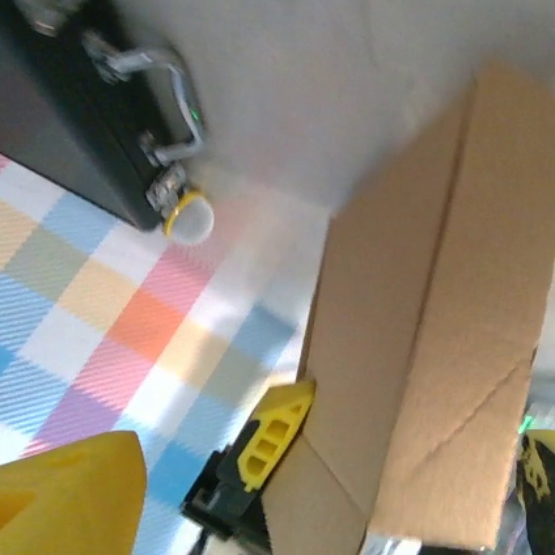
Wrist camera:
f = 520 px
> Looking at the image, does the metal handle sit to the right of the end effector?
no
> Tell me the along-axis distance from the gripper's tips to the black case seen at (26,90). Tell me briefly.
The black case: 23 cm.
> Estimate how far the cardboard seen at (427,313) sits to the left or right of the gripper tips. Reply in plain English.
3 cm to the right to line up with the cardboard.
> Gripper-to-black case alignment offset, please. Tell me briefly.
Just 16 cm to the left and 3 cm up.
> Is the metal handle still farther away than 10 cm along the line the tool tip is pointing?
yes
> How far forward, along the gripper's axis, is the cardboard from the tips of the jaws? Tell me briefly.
6 cm ahead.
